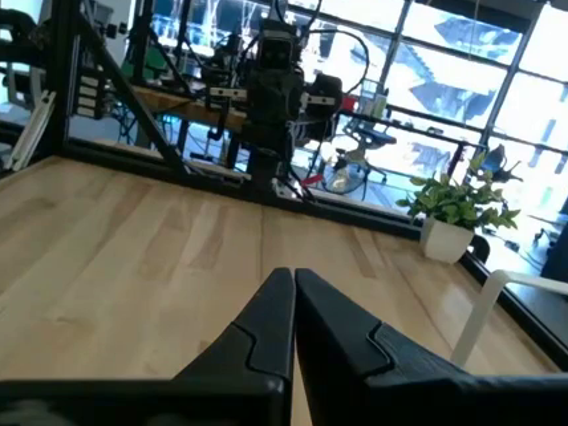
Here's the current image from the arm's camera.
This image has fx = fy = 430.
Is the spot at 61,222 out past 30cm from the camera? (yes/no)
yes

